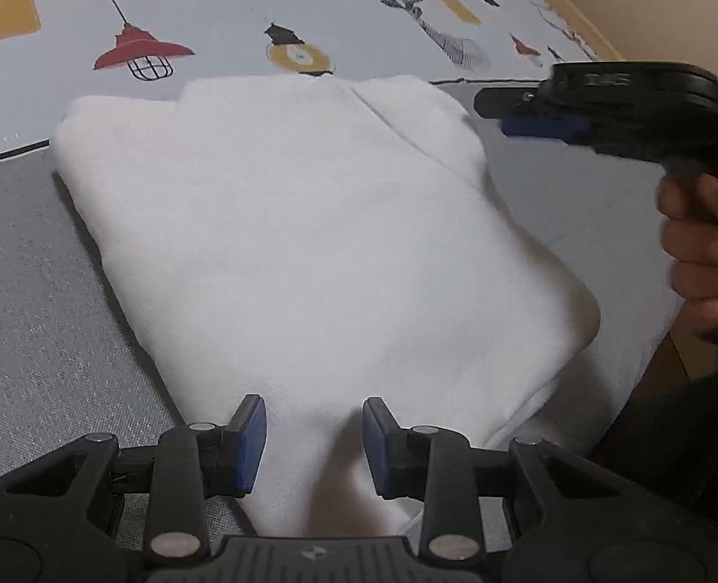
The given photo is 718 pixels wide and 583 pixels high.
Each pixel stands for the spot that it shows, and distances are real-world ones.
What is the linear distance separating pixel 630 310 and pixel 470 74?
33.7cm

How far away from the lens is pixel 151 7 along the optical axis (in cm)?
32.5

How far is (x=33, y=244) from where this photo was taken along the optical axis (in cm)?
19.9

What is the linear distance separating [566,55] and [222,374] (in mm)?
986

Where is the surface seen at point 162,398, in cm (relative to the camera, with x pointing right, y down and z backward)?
(-9.1, 5.0, -20.4)

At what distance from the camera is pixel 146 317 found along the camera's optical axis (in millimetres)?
185

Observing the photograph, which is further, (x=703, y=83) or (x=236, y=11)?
(x=236, y=11)

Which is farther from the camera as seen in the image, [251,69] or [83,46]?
[251,69]

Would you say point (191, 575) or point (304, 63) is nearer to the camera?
point (191, 575)

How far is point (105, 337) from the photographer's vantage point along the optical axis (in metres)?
0.200

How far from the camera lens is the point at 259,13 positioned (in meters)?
0.390

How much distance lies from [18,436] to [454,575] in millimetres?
194

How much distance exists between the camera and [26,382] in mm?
173

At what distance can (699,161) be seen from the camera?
0.193m

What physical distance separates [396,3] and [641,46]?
1.159 meters

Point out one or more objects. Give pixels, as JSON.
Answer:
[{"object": "white folded garment", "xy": [303, 249]}]

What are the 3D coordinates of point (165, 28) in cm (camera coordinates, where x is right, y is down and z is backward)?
(-15.3, -21.5, -32.0)

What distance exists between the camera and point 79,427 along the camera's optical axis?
0.582 ft
